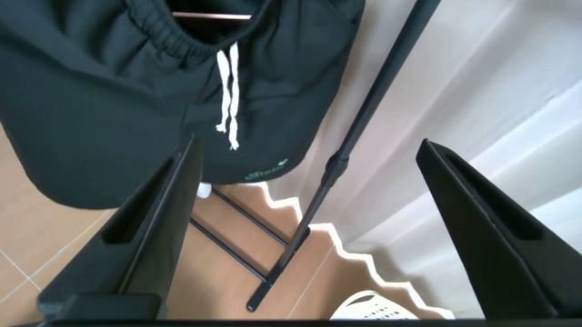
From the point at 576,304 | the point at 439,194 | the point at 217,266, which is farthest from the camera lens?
the point at 217,266

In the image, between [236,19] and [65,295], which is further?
[236,19]

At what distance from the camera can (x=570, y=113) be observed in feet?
1.426

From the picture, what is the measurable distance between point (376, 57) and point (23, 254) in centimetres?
131.9

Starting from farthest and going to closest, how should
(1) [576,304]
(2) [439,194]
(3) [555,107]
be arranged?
(3) [555,107]
(2) [439,194]
(1) [576,304]

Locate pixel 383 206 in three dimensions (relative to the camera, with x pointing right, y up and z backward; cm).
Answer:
(28.7, -13.2, -88.9)

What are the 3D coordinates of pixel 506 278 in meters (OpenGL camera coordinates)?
(0.065, -0.035, -0.086)

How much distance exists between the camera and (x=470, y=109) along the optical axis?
541mm

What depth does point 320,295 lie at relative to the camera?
3.727ft

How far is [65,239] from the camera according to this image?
108.7 centimetres

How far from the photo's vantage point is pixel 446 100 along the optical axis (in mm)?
591

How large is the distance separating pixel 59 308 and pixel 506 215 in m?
0.134

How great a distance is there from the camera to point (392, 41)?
517 mm

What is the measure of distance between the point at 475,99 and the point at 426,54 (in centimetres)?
12.1

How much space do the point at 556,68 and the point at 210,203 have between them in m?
1.152

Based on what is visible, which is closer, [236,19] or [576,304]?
[576,304]

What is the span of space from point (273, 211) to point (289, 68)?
3.132 ft

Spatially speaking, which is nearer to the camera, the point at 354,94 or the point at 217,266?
the point at 354,94

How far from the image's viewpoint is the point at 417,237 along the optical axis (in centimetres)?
91.0

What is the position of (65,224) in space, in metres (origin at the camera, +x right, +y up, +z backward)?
(-0.857, -0.238, -1.115)

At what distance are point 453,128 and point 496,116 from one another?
0.095 meters

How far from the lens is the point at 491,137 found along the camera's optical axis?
521 mm

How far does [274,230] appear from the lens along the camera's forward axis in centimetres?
124.5
